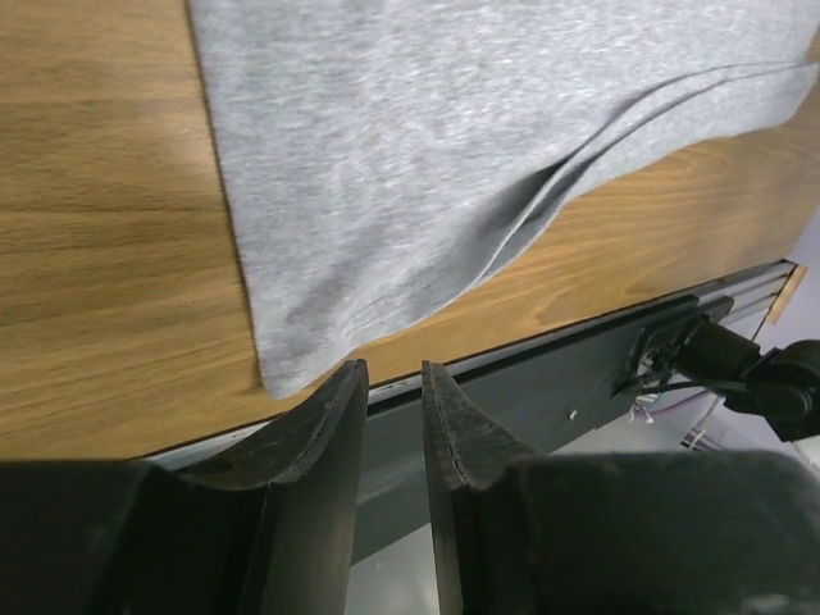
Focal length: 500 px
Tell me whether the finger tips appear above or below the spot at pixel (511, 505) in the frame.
above
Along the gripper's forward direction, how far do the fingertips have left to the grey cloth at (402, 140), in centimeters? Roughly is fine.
8cm
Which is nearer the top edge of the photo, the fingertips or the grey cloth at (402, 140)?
the grey cloth at (402, 140)
